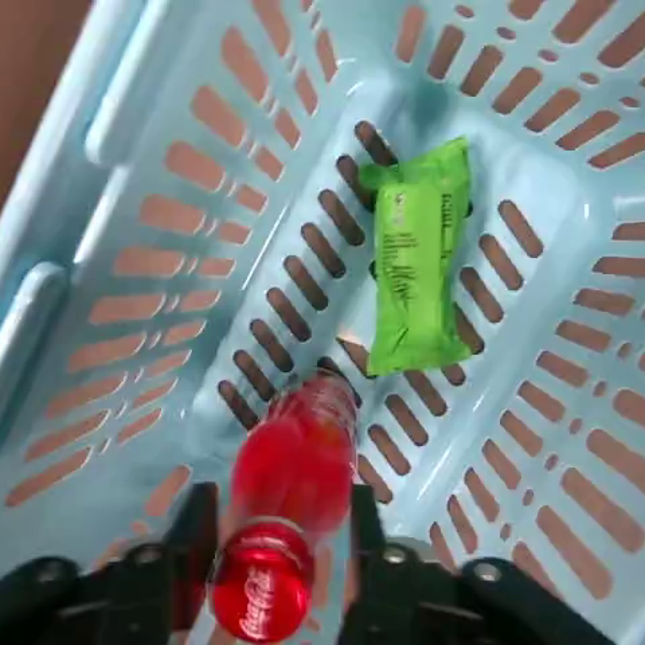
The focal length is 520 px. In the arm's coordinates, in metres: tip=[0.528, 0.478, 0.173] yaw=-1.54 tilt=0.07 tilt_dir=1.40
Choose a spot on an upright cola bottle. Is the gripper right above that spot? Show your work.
Upright cola bottle: at (285, 476)
Going straight down, the gripper lands at: (285, 506)
Error right in the picture ≈ -0.001 m
Error up in the picture ≈ 0.005 m
Picture right, in the arm's axes = (cos(yaw), sin(yaw)) = (cos(-1.54), sin(-1.54)) = (0.031, -1.000)
Picture up, in the arm's axes = (-sin(yaw), cos(yaw)) = (1.000, 0.031)
Move = error right × picture right + error up × picture up = -0.001 × (0.031, -1.000) + 0.005 × (1.000, 0.031) = (0.005, 0.001) m
Target = tip + move = (0.528, 0.478) + (0.005, 0.001) = (0.533, 0.479) m
Distance to move = √(0.005² + 0.001²) = 0.005 m
Lined up (within 0.02 m)? 0.005 < 0.02, so yes
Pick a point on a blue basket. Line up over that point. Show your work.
Blue basket: at (24, 351)
Going straight down, the gripper lands at: (285, 506)
Error right in the picture ≈ -0.076 m
Error up in the picture ≈ 0.048 m
Picture right, in the arm's axes = (cos(yaw), sin(yaw)) = (cos(-1.54), sin(-1.54)) = (0.031, -1.000)
Picture up, in the arm's axes = (-sin(yaw), cos(yaw)) = (1.000, 0.031)
Move = error right × picture right + error up × picture up = -0.076 × (0.031, -1.000) + 0.048 × (1.000, 0.031) = (0.046, 0.077) m
Target = tip + move = (0.528, 0.478) + (0.046, 0.077) = (0.574, 0.555) m
Distance to move = √(0.046² + 0.077²) = 0.090 m
Already lined up (within 0.02 m)? 0.090 ≥ 0.02, so no
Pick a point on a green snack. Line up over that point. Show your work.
Green snack: at (417, 276)
Going straight down, the gripper lands at: (285, 506)
Error right in the picture ≈ 0.053 m
Error up in the picture ≈ 0.067 m
Picture right, in the arm's axes = (cos(yaw), sin(yaw)) = (cos(-1.54), sin(-1.54)) = (0.031, -1.000)
Picture up, in the arm's axes = (-sin(yaw), cos(yaw)) = (1.000, 0.031)
Move = error right × picture right + error up × picture up = 0.053 × (0.031, -1.000) + 0.067 × (1.000, 0.031) = (0.069, -0.051) m
Target = tip + move = (0.528, 0.478) + (0.069, -0.051) = (0.597, 0.427) m
Distance to move = √(0.069² + (-0.051)²) = 0.086 m
Already lined up (within 0.02 m)? 0.086 ≥ 0.02, so no
